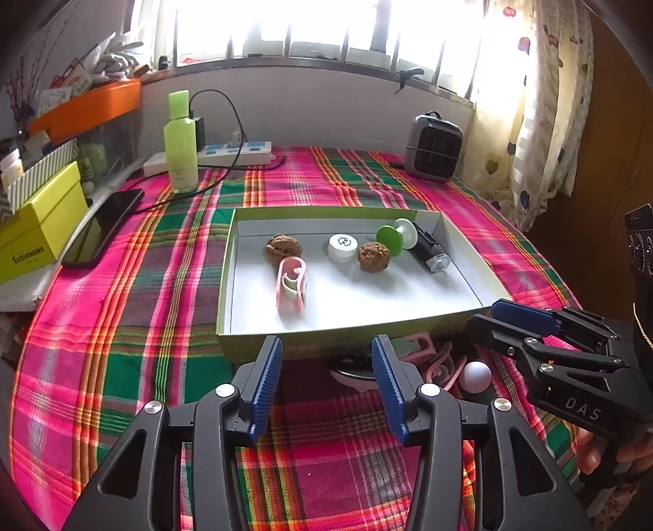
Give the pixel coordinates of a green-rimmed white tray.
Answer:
[227, 282]

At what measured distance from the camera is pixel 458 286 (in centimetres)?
23.8

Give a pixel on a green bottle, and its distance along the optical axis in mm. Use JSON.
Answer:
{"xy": [181, 143], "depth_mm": 268}

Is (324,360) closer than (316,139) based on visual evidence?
Yes

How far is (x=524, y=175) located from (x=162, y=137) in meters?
0.928

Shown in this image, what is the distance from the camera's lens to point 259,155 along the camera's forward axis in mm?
396

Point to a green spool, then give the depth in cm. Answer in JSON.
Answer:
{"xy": [395, 235], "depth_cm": 23.8}

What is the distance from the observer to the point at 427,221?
284 millimetres

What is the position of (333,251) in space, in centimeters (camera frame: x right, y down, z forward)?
(0.6, -2.4, 23.0)

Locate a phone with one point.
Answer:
[104,229]

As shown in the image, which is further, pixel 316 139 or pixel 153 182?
pixel 316 139

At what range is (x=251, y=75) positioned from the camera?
0.428 metres

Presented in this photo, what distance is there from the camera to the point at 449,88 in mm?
536

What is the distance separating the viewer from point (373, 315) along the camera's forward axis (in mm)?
201

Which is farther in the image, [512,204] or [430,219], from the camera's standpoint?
[512,204]

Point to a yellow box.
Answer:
(37, 229)

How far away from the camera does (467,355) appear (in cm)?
18.1

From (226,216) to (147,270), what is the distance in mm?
113

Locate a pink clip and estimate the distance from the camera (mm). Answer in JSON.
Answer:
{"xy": [291, 282], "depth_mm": 197}

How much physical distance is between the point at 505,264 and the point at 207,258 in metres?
0.362

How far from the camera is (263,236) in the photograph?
25.4 cm

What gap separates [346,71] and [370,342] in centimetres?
62.4

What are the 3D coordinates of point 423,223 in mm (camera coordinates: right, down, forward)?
(117, -66, 285)
